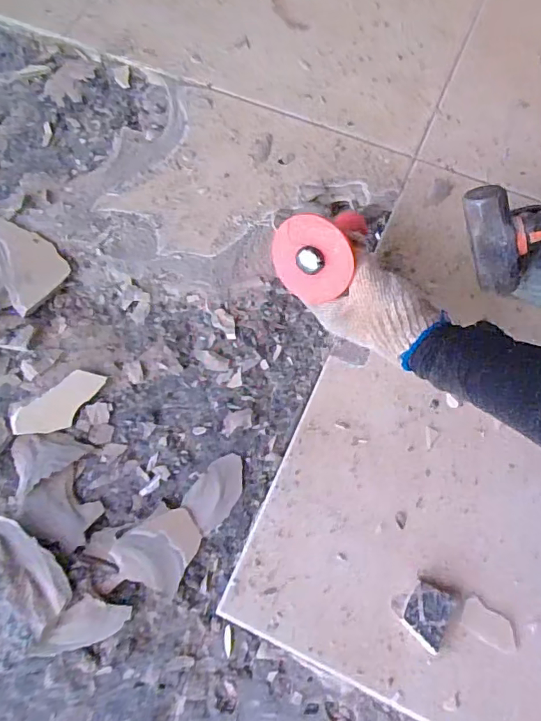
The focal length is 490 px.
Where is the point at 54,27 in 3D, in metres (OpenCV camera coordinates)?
(-0.274, -0.428, 0.607)

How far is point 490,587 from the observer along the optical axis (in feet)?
1.402

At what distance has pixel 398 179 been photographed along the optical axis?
524 millimetres

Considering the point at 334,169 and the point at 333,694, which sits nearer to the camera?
the point at 333,694

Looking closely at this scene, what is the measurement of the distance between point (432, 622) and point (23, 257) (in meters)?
0.516

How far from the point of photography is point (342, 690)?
0.431 meters

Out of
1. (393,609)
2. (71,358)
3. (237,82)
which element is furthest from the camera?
(237,82)

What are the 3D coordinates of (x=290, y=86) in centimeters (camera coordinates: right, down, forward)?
(2.5, -34.2, 56.9)

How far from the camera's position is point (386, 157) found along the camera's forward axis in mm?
532

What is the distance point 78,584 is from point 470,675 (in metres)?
0.326

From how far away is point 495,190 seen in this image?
15.85 inches

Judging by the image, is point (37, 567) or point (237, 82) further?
point (237, 82)

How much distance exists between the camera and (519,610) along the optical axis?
0.422m

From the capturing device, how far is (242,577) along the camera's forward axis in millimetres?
449

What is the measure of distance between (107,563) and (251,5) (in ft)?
2.170

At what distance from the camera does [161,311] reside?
522 mm

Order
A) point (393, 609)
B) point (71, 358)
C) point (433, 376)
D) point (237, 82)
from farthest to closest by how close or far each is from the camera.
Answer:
point (237, 82) > point (71, 358) > point (393, 609) > point (433, 376)

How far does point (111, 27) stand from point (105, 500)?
56.7cm

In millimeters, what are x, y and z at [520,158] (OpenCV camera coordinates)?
(297, -240, 522)

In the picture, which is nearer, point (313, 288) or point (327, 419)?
point (313, 288)

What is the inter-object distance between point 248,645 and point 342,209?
1.382ft

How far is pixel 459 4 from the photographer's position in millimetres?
586

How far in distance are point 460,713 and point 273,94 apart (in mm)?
637
